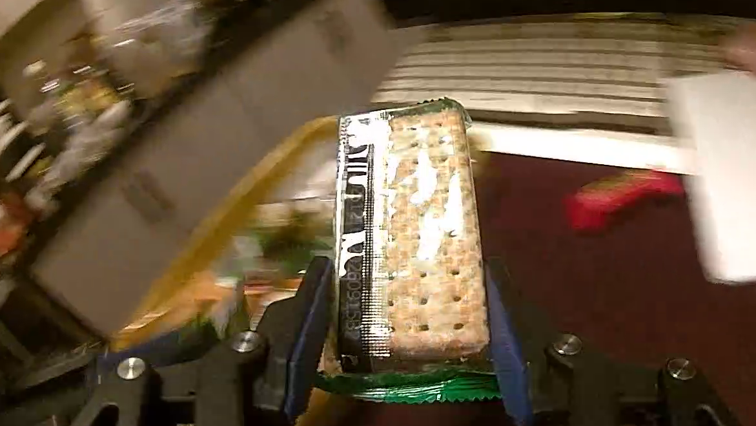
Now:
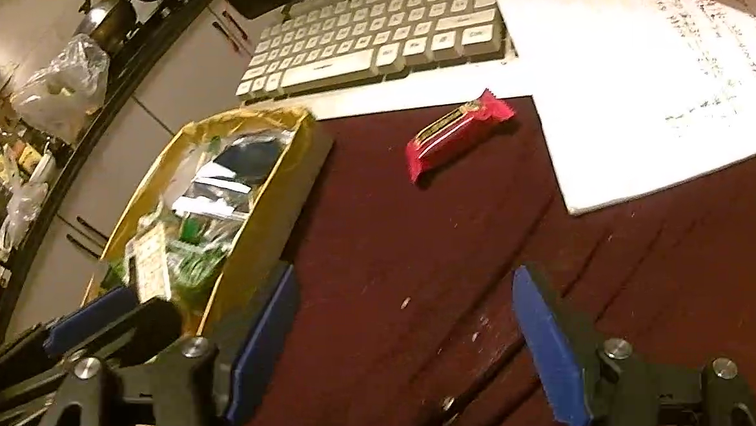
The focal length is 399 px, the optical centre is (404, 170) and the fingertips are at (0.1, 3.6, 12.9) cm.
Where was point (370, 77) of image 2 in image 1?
[532, 121]
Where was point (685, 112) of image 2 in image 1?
out of view
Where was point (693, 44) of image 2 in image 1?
out of view
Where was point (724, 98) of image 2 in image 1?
out of view
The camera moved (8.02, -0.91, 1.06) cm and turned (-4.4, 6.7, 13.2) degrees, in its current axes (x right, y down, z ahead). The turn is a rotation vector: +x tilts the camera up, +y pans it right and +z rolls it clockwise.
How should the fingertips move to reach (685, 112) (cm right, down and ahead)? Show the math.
In image 1: out of view, so can't triangulate
Depth ≈ 16.9 cm
Right of the camera ≈ 14.7 cm
Down from the camera ≈ -3.0 cm
From the fingertips = (right, down, depth) − fingertips = (14.7, -3.0, 16.9) − (0.1, 3.6, 12.9) = (14.6, -6.6, 4.0) cm
Between the fingers? no
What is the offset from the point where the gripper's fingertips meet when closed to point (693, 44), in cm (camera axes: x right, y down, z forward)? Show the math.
In image 1: out of view, so can't triangulate
Depth ≈ 17.5 cm
Right of the camera ≈ 16.5 cm
Down from the camera ≈ -7.2 cm
From the fingertips = (right, down, depth) − fingertips = (16.5, -7.2, 17.5) − (0.1, 3.6, 12.9) = (16.4, -10.8, 4.6) cm
Between the fingers? no
